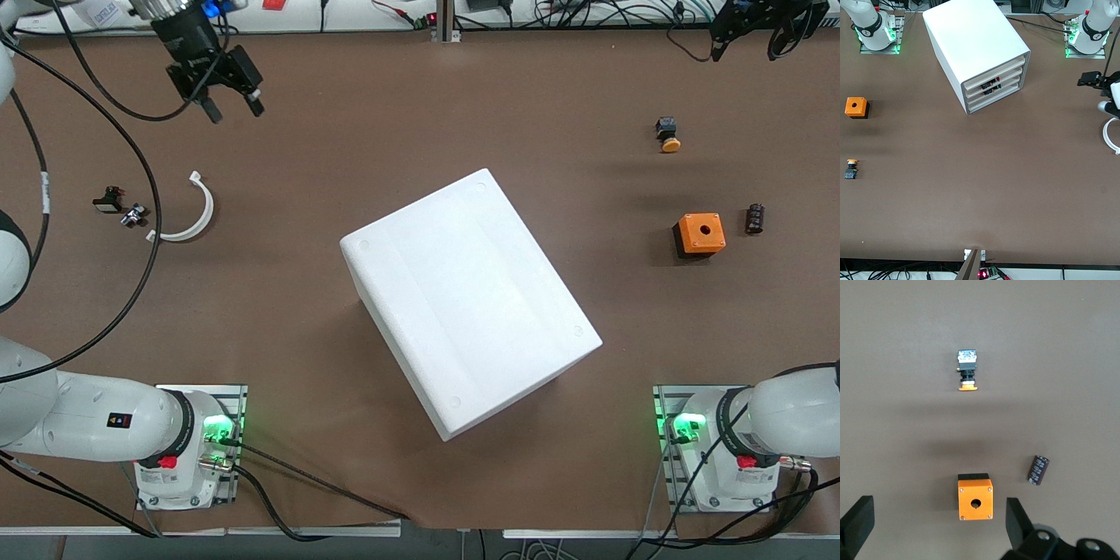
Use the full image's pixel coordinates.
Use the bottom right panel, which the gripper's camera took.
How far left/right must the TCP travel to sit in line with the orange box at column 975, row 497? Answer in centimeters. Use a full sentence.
Measured left/right from the fingertips, the orange box at column 975, row 497 sits 5 centimeters right.
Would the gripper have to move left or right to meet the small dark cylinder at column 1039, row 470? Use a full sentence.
Horizontally, the small dark cylinder at column 1039, row 470 is offset from the gripper to the right.
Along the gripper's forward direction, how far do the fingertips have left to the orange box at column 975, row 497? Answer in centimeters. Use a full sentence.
In the pointing direction, the distance still to close between the jaws and the orange box at column 975, row 497 is 29 centimeters.
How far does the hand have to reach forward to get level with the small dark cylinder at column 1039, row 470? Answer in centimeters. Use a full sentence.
The gripper's remaining advance to be level with the small dark cylinder at column 1039, row 470 is 33 centimeters.
